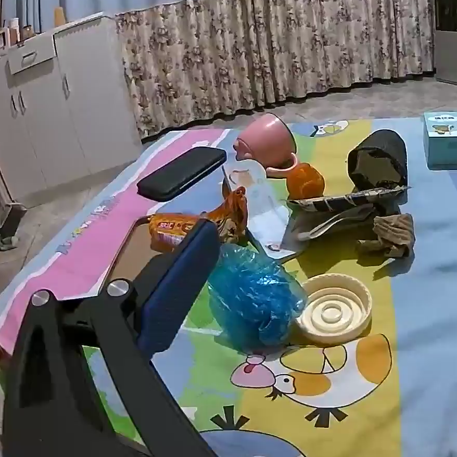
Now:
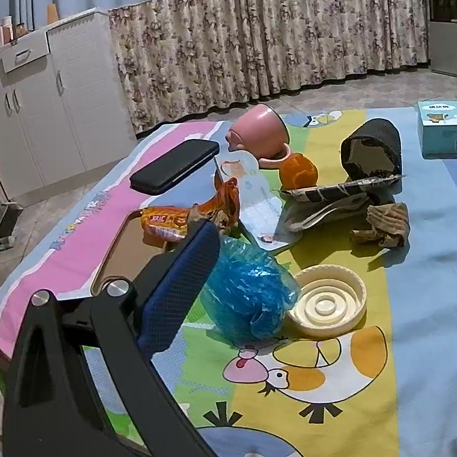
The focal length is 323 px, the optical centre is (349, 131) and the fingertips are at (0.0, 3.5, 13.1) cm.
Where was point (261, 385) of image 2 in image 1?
[268, 390]
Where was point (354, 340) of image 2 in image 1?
[359, 347]
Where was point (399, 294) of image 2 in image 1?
[404, 303]
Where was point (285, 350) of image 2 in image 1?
[292, 356]
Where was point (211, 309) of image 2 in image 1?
[220, 316]
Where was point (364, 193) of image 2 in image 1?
[371, 204]
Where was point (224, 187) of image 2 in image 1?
[232, 195]
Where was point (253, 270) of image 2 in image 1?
[262, 279]
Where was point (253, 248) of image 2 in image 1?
[262, 257]
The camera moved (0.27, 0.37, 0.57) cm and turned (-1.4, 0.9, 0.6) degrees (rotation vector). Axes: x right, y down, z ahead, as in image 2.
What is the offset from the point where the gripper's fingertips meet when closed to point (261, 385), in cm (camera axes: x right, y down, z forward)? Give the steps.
In image 1: (268, 390)
Lens distortion: too large to triangulate
Estimated depth ≈ 14.2 cm
Right of the camera ≈ -5.2 cm
Down from the camera ≈ 15.2 cm
Offset = (right, down, depth) - fingertips = (-5.2, 15.2, 14.2) - (0.0, 3.5, 13.1) = (-5.2, 11.7, 1.1) cm
Between the fingers? no
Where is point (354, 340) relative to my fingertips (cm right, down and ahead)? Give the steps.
In image 1: (359, 347)
Lens distortion: too large to triangulate
Estimated depth ≈ 17.7 cm
Right of the camera ≈ 0.3 cm
Down from the camera ≈ 13.6 cm
Offset = (right, down, depth) - fingertips = (0.3, 13.6, 17.7) - (0.0, 3.5, 13.1) = (0.3, 10.1, 4.6) cm
Between the fingers? no
